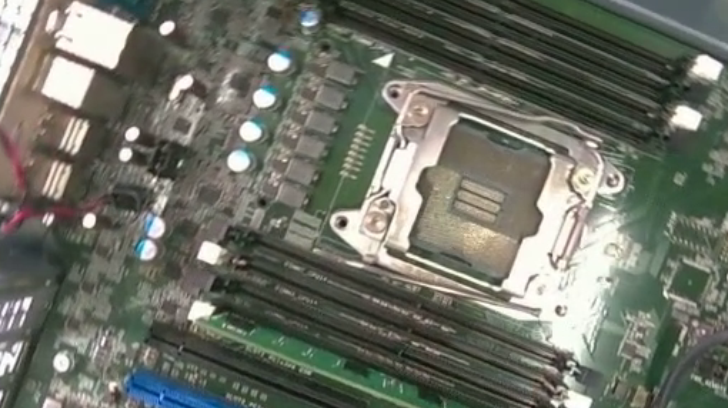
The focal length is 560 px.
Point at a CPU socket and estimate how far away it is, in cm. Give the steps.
Pixel: (474, 210)
Endpoints: (381, 159), (578, 239)
Apparent size = √((578 - 381)² + (239 - 159)²) = 213 px
Actual size ≈ 8.4 cm
Distance = focal length · actual size / apparent size = 560 · 8.4 / 213 = 22.1 cm
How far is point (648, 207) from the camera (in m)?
0.226
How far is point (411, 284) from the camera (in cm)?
21.4
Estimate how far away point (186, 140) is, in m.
0.223
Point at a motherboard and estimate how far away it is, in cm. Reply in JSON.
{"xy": [407, 184], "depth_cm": 21.6}
